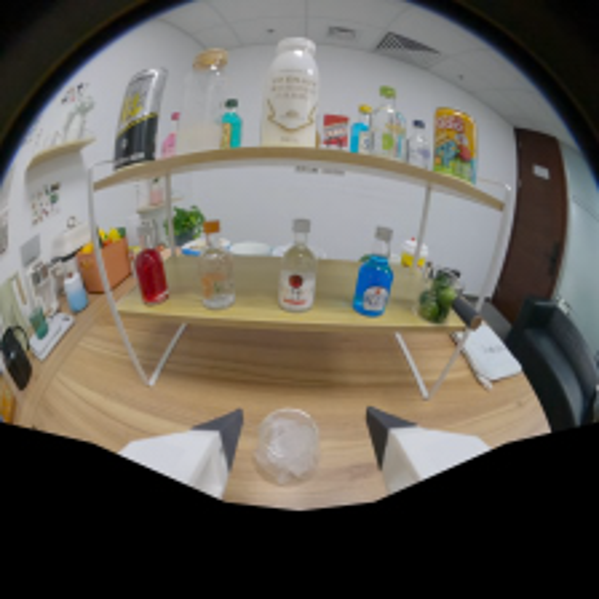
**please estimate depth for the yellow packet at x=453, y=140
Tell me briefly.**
15 centimeters from the camera.

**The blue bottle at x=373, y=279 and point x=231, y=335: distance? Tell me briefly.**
roughly 33 centimeters

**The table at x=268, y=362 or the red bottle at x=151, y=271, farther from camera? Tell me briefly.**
the table

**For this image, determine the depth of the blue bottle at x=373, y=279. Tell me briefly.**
It's 24 centimeters away.

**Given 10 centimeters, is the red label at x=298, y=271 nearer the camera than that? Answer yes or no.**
No

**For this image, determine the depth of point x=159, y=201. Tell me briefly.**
About 119 centimeters.

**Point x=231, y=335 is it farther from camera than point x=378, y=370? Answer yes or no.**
Yes

